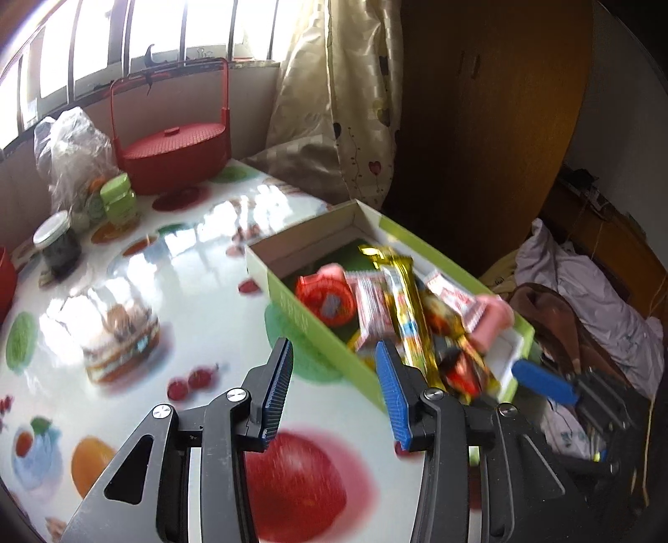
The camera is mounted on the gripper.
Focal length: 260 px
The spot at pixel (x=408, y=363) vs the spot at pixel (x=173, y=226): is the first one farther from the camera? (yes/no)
no

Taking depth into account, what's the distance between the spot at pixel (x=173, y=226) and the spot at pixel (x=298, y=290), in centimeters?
21.6

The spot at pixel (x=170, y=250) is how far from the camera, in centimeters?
25.1

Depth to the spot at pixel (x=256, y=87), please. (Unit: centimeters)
55.3

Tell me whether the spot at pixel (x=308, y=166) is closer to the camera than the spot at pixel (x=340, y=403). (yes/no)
no

